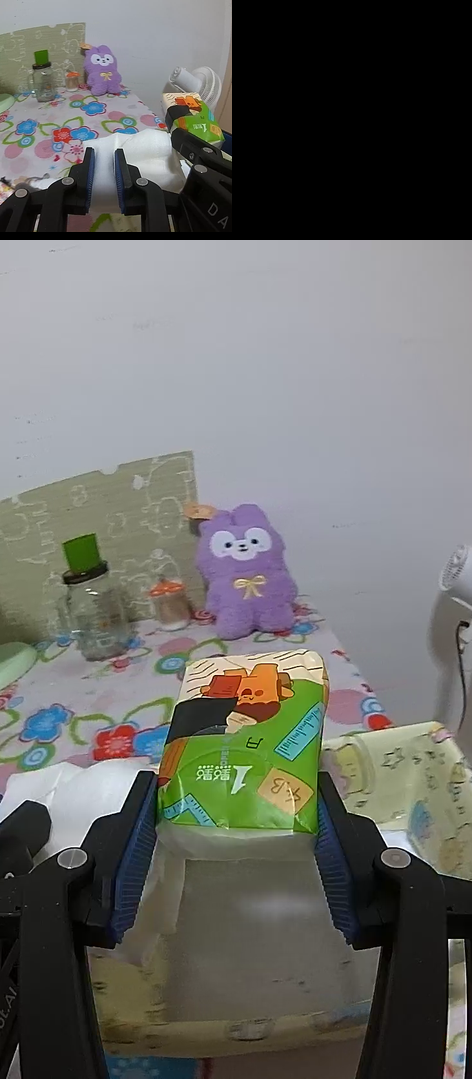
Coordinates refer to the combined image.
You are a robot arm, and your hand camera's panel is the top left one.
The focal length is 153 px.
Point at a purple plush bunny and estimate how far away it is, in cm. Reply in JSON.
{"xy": [103, 71], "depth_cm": 56.7}
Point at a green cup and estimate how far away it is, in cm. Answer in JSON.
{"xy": [41, 57], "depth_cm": 47.6}
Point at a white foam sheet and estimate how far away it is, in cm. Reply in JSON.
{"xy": [141, 150], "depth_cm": 12.0}
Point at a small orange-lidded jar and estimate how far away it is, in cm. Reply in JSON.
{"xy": [72, 82], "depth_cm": 60.4}
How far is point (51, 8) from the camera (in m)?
0.497
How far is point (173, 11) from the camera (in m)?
0.609
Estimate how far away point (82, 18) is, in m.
0.553
